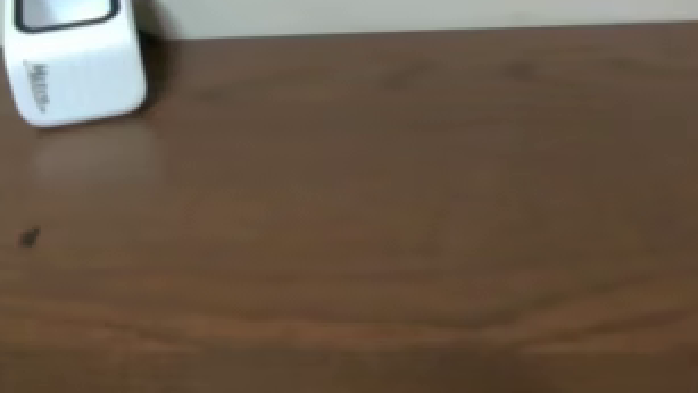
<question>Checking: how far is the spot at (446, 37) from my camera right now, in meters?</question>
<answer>0.58 m.</answer>
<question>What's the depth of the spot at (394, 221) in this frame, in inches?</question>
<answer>16 in.</answer>
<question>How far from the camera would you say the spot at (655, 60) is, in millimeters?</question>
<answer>536 mm.</answer>
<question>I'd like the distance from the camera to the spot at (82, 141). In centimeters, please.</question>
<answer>48 cm.</answer>
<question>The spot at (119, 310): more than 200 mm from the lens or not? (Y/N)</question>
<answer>Y.</answer>
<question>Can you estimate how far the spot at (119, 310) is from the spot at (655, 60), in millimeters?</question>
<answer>409 mm.</answer>
